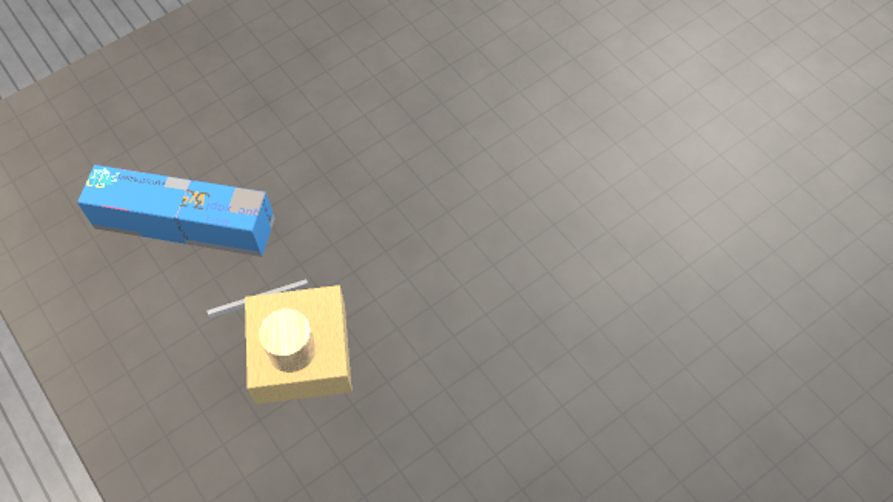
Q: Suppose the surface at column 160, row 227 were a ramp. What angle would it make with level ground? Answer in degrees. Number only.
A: 90
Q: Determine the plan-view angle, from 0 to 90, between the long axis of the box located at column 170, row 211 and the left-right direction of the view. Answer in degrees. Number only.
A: 11
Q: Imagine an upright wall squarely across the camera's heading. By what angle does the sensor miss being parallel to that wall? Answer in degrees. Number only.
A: 61
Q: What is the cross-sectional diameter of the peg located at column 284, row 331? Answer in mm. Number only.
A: 35
